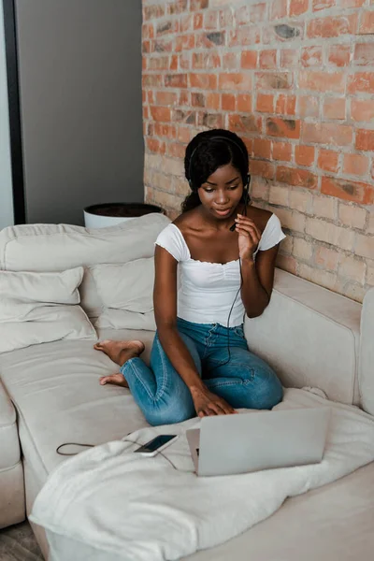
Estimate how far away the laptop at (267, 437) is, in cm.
146.0
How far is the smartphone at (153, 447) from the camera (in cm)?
161.9
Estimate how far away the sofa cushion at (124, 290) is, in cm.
264.1
